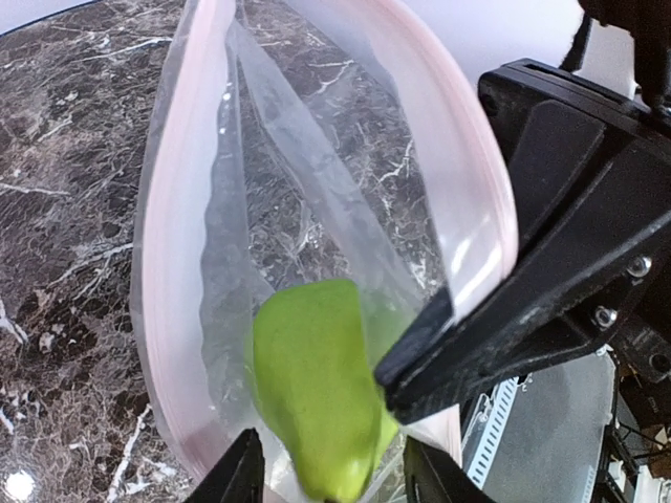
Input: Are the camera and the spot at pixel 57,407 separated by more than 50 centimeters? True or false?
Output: False.
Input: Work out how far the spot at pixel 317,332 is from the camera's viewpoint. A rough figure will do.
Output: About 11 centimeters.
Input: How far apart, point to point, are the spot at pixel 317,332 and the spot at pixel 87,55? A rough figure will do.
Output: About 44 centimeters.
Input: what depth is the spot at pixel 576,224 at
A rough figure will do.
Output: About 6 centimeters.
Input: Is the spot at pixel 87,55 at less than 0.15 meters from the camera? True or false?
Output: False.
